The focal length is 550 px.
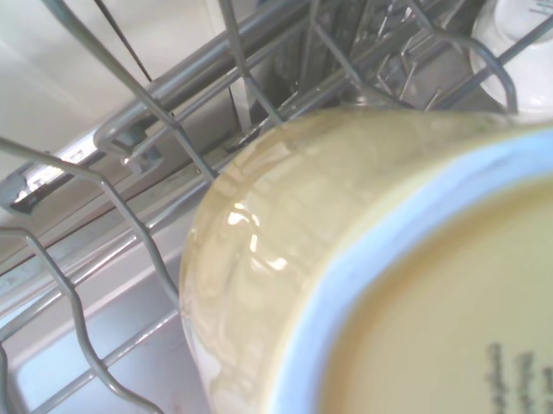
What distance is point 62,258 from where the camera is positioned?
0.49 m

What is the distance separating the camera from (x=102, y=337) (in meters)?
0.48

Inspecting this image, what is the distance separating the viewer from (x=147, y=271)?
495 mm

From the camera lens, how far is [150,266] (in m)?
0.50

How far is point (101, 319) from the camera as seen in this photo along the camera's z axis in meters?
0.48

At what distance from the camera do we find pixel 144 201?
1.729 ft

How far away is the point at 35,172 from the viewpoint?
0.23m

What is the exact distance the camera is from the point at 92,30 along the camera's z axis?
1.002 ft

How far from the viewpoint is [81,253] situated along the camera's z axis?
49.4cm
